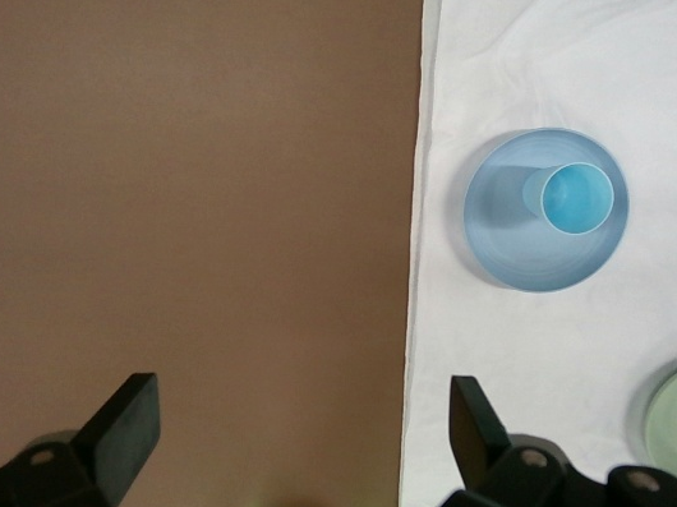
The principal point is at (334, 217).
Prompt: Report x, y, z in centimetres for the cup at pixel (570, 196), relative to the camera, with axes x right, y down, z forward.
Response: (26.7, -2.4, 56.0)

